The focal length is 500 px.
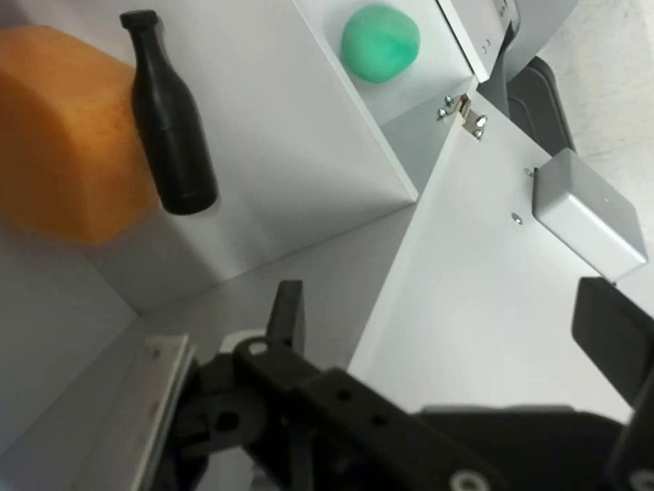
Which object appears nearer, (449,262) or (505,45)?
(449,262)

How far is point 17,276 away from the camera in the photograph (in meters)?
0.364

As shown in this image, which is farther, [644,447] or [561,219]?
[561,219]

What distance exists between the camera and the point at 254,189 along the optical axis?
1.004 ft

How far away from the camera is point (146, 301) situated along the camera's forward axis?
0.404 m

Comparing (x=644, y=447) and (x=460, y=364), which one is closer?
(x=644, y=447)

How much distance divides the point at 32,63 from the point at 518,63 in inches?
19.17

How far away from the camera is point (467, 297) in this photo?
0.870 feet

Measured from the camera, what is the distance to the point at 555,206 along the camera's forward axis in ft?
1.189

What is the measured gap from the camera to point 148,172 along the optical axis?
0.978 feet

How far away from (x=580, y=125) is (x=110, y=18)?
1201mm

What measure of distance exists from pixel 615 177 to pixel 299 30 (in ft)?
4.078

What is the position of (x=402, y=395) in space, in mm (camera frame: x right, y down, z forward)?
(31, 61, 200)

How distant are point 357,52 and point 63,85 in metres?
0.251

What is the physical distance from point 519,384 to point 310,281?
0.120 meters

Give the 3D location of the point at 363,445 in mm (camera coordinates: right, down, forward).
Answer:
(6, 32, 79)

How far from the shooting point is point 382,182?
27.1cm

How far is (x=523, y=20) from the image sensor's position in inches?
20.77

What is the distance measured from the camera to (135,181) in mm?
293

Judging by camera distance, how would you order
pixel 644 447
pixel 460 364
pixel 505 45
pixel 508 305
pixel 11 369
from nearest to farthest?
pixel 644 447 < pixel 460 364 < pixel 508 305 < pixel 11 369 < pixel 505 45

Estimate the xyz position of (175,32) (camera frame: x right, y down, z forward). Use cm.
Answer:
(-8.0, -11.3, 26.9)

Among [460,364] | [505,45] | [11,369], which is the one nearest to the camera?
[460,364]

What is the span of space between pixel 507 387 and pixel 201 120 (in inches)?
8.76
